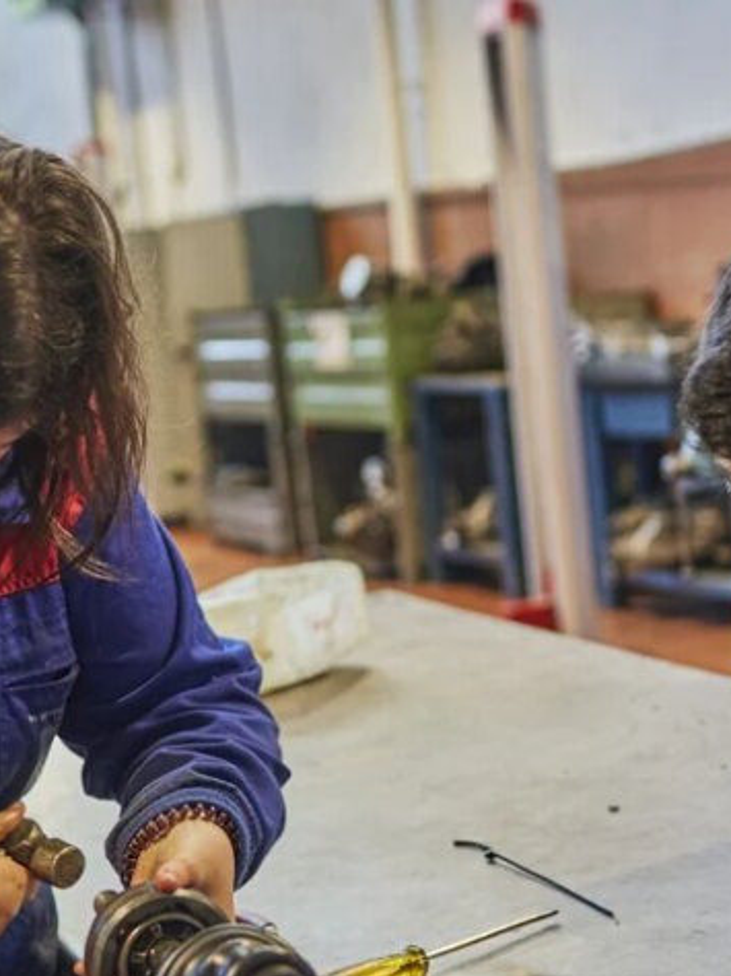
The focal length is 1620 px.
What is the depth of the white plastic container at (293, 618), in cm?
196.1
